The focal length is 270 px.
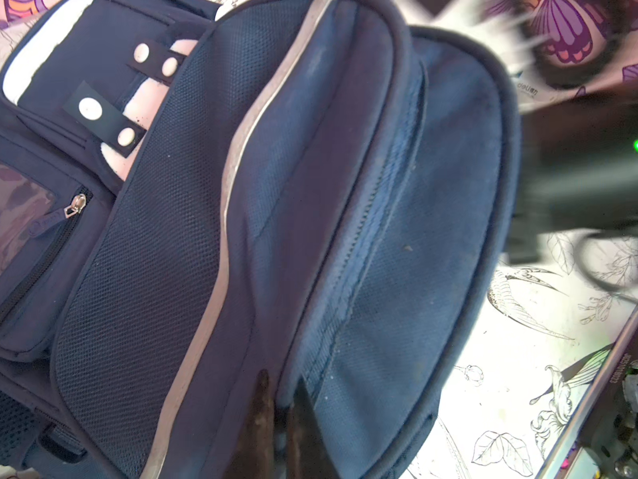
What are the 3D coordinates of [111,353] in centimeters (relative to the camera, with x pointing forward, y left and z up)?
(12.9, 11.1, -5.7)

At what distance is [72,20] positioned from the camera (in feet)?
0.700

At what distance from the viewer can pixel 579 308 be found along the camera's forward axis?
379 millimetres

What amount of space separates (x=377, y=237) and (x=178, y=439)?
0.118 m

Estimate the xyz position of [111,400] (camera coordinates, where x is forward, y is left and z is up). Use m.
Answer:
(0.122, 0.104, -0.076)

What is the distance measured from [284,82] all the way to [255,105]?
14 millimetres

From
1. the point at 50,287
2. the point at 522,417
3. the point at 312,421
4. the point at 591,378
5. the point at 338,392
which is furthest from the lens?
the point at 591,378

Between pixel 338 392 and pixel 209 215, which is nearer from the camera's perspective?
pixel 338 392

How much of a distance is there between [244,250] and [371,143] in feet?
0.204

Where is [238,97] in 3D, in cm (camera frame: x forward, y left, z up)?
(13.2, 4.2, 6.8)

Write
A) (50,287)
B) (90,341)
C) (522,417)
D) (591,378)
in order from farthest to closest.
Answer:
(591,378) → (522,417) → (50,287) → (90,341)

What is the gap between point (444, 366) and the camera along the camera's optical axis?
94 mm

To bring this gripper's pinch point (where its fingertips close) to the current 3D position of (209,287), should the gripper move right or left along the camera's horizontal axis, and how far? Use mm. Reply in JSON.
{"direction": "left", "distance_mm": 41}

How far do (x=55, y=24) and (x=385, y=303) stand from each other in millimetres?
354

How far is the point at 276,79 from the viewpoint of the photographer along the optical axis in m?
0.105

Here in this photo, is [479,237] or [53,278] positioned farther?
[53,278]

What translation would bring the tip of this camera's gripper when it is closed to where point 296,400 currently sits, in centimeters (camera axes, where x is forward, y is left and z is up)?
(-1.6, -0.8, 0.6)

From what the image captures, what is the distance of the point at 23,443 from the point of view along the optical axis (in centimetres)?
16.9

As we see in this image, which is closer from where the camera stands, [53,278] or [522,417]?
[53,278]

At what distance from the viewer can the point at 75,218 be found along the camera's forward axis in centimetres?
18.1

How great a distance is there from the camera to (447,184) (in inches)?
3.41

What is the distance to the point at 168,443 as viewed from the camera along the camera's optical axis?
4.44 inches

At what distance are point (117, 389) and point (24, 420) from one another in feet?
0.445

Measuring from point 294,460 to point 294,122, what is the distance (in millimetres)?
97

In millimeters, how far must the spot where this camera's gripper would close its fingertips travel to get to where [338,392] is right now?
21

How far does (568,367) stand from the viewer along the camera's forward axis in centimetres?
35.1

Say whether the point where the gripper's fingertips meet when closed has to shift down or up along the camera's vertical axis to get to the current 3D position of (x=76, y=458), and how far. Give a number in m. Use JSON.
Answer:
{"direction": "down", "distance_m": 0.105}
